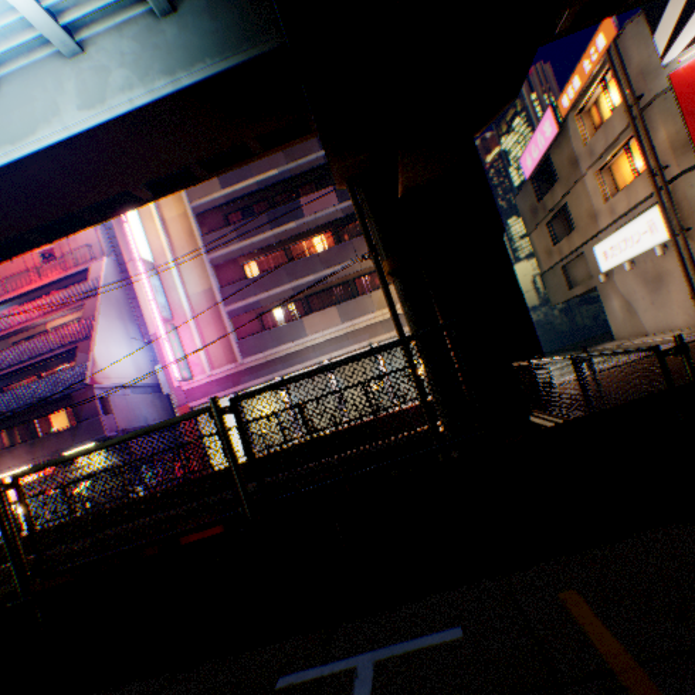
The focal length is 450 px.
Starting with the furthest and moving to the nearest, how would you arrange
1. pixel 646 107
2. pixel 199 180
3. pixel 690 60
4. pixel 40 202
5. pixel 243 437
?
pixel 646 107 → pixel 690 60 → pixel 199 180 → pixel 40 202 → pixel 243 437

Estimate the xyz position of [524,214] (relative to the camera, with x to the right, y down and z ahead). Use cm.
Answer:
(1269, -942, 3330)

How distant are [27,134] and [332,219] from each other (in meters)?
18.3

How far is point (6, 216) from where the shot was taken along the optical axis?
9829 millimetres

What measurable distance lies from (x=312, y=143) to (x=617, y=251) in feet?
55.5

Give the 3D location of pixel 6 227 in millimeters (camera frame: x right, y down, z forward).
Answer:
(-7397, -2558, 10199)

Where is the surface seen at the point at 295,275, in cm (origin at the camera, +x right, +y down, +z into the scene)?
(-290, -392, 2584)

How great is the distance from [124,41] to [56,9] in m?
1.00

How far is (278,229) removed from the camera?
26129mm

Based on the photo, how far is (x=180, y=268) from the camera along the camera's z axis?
88.0 feet

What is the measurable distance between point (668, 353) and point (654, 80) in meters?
17.7

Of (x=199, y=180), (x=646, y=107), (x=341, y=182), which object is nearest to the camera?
(x=341, y=182)

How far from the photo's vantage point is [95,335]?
93.2ft

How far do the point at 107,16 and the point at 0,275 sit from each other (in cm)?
3468

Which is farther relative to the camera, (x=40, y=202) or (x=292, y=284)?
(x=292, y=284)

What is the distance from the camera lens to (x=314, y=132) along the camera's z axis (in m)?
13.4

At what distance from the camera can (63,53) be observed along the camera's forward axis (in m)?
8.22

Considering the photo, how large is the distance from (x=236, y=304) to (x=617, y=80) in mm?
20276

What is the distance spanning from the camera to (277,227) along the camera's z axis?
26.1 meters

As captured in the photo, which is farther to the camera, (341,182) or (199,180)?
(199,180)

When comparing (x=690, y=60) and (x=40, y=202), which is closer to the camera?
(x=40, y=202)

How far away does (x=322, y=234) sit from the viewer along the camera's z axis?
2738 centimetres

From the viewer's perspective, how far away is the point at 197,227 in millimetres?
26608
